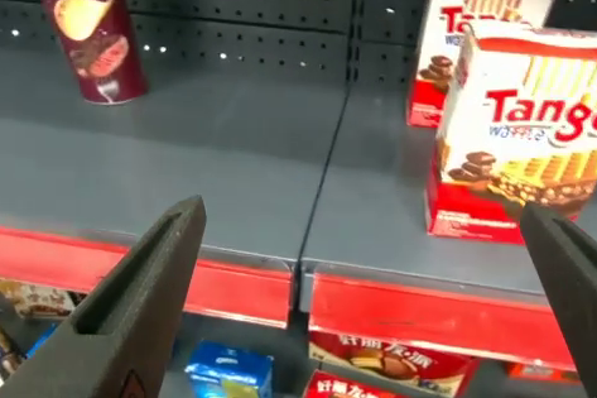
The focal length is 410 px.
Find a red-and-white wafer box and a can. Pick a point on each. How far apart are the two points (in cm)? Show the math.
Red-and-white wafer box: at (432, 71), depth ≈ 37.8 cm
Can: at (90, 19), depth ≈ 37.1 cm
Gap in the image plane ≈ 31.5 cm
Depth gap = 37.8 - 37.1 = 0.7 cm
Distance = sqrt(gap in the image plane^2 + depth gap^2) = sqrt(31.5^2 + 0.7^2) = 31.5 cm
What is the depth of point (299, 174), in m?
0.35
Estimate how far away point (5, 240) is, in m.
0.29
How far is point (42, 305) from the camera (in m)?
0.68
